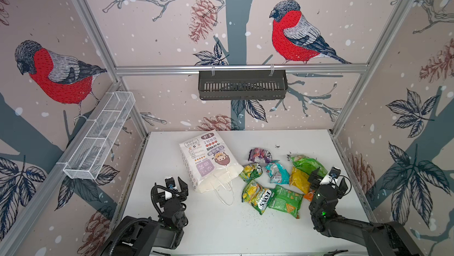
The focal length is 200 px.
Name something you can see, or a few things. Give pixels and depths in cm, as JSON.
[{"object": "aluminium frame crossbar", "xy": [270, 69], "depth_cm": 91.6}, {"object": "black hanging basket", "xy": [211, 86], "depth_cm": 95.0}]
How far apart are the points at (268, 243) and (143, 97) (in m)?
0.954
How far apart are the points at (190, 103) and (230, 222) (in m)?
0.665
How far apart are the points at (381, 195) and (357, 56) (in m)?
0.638
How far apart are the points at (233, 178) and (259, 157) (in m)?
0.170
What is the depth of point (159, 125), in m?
1.227
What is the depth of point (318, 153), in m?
1.133
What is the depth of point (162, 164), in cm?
107.3
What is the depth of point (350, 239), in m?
0.559
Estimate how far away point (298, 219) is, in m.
0.877
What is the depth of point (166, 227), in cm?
71.5
